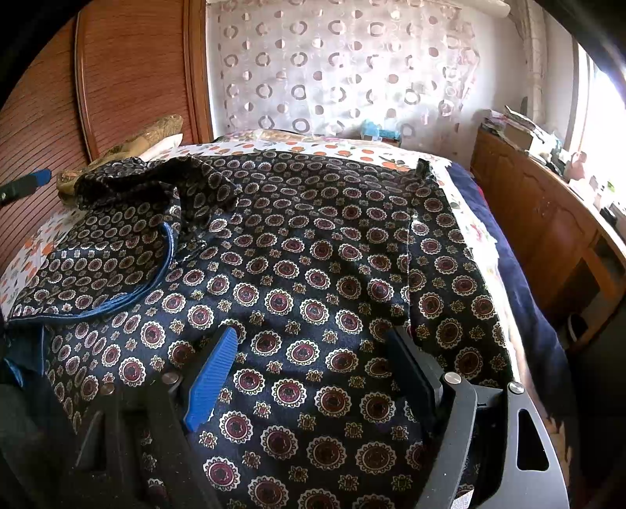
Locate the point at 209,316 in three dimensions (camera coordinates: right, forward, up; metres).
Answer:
(-0.055, 0.125, -0.027)

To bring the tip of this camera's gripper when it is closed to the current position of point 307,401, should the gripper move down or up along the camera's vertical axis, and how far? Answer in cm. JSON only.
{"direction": "down", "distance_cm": 2.2}

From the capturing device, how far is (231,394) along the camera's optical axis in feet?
0.317

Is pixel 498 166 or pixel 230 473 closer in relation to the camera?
pixel 230 473

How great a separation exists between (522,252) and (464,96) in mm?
1340

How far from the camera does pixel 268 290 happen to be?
0.139 m

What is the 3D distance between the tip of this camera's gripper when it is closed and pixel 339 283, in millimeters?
34

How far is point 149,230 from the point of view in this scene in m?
0.181

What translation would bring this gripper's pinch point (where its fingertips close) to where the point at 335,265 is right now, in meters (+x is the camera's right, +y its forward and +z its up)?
(0.014, 0.021, 0.037)

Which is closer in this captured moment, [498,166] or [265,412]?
[265,412]

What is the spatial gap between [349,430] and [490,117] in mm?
2324

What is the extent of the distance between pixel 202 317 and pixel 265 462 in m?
0.081

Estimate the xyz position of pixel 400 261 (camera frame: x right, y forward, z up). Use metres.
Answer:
(0.055, 0.146, 0.003)

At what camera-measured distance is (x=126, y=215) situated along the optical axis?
19.3 centimetres

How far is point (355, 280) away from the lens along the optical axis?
14.2 cm

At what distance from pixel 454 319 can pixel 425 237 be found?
63 mm

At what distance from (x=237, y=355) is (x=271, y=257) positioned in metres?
0.067

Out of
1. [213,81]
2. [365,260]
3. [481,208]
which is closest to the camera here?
[365,260]

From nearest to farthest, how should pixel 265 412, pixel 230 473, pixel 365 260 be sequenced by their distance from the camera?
pixel 230 473 → pixel 265 412 → pixel 365 260

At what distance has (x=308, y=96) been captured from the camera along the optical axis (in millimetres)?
1682

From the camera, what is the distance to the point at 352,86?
1575 mm

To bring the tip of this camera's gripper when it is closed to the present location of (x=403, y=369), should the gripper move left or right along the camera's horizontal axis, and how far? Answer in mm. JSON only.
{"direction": "right", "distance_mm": 35}

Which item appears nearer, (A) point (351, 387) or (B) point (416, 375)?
(B) point (416, 375)

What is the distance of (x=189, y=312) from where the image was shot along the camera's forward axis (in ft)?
0.410

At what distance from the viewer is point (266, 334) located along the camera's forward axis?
120 mm

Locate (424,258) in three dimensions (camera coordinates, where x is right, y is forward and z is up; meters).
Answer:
(0.070, 0.143, 0.005)

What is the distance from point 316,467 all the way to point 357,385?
42mm
